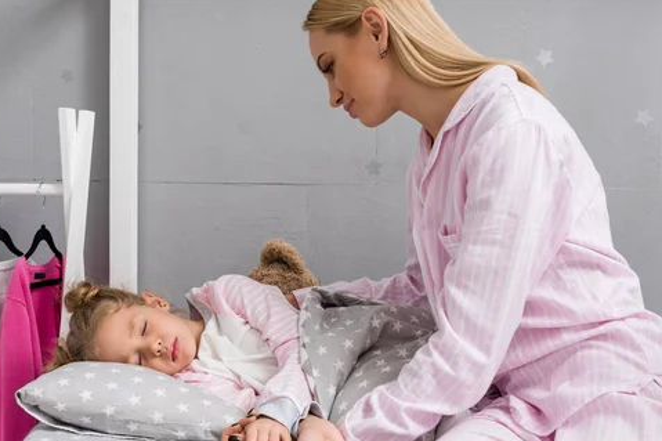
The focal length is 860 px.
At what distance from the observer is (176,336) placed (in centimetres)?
150

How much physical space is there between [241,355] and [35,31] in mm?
1000

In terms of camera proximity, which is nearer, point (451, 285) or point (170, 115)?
point (451, 285)

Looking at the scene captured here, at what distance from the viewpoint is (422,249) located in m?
1.39

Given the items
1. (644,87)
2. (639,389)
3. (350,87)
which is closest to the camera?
(639,389)

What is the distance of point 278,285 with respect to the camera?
176cm

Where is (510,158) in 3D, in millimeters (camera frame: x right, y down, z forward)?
(237, -82, 1128)

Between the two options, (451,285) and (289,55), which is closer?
(451,285)

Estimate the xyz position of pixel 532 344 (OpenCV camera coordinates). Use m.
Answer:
(0.28, 0.17, 1.19)

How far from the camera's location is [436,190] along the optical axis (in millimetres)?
1334

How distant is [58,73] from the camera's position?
2003mm

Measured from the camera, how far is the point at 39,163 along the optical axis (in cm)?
202

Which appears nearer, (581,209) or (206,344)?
(581,209)

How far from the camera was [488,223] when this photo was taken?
1119 mm

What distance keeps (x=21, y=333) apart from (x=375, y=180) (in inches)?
32.5

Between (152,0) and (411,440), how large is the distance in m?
1.25

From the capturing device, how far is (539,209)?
112 cm

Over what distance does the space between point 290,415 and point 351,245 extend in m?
0.81

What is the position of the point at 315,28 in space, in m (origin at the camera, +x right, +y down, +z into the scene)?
(-0.02, -0.30, 1.35)

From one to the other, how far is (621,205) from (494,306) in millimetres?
923

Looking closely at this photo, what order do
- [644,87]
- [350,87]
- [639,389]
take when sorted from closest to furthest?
[639,389] → [350,87] → [644,87]

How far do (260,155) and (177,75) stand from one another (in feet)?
0.87

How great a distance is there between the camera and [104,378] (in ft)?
4.35
